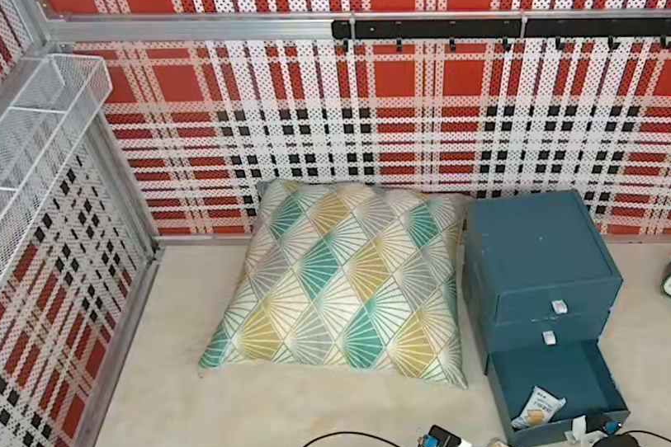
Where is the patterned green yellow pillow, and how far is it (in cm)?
(341, 276), 96.2 cm
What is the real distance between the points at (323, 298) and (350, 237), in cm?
12.4
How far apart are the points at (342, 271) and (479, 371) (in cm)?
28.9
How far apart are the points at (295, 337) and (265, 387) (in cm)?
13.9
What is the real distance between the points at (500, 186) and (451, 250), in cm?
21.6
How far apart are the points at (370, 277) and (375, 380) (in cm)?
18.9
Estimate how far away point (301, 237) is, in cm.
101.8
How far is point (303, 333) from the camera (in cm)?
93.9
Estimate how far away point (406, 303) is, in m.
0.955
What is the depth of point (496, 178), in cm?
120.7
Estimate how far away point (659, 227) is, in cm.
126.7
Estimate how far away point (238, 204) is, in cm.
124.1
